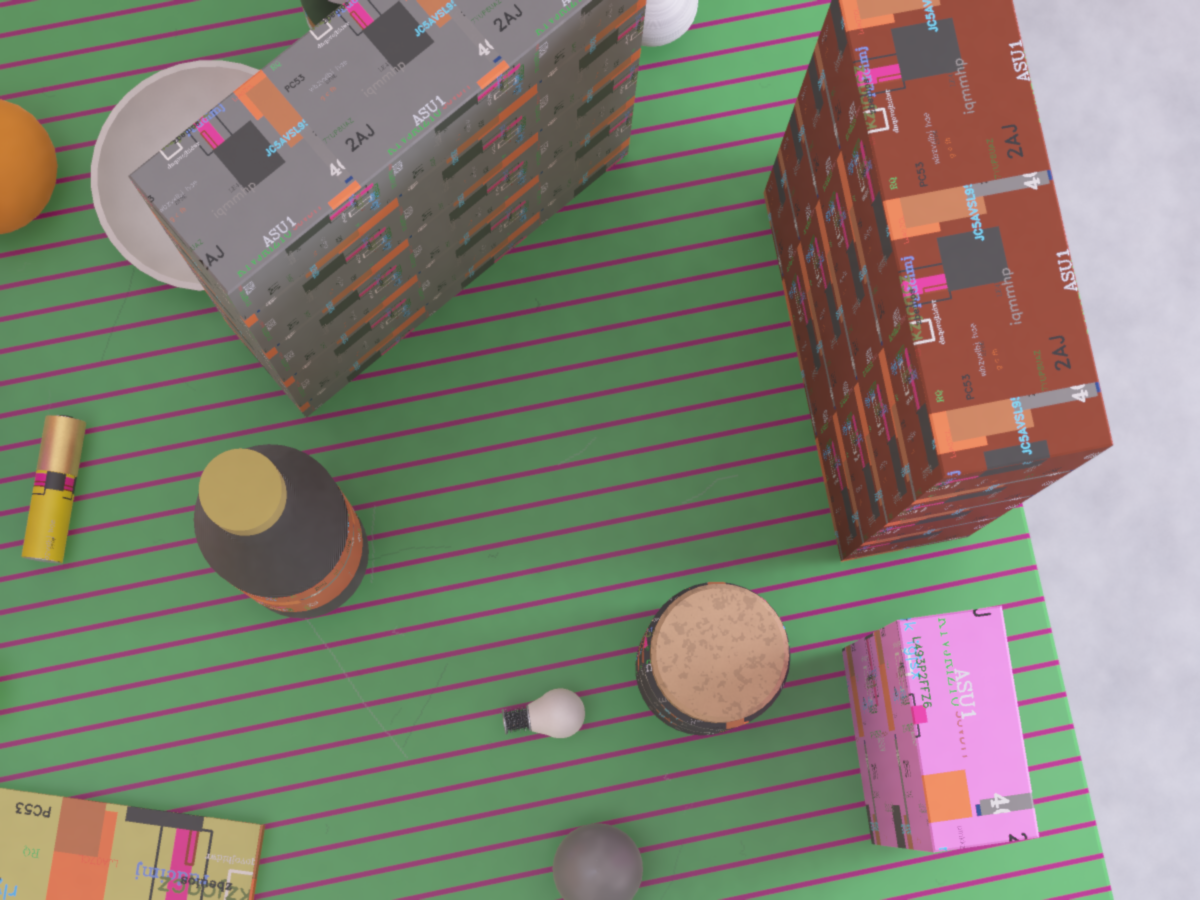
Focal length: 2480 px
What's the camera depth reading for the bottle seen at x=280, y=530 (centimetres)? Format: JSON Answer: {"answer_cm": 93.6}
What's the camera depth reading for the battery seen at x=54, y=489 (centimetres)? Format: JSON Answer: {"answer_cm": 111.2}
What's the camera depth reading for the bulb seen at x=548, y=715 (centimetres)? Format: JSON Answer: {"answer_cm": 110.0}
What's the camera depth reading for the ball seen at x=597, y=864 (centimetres)? Format: JSON Answer: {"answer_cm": 107.3}
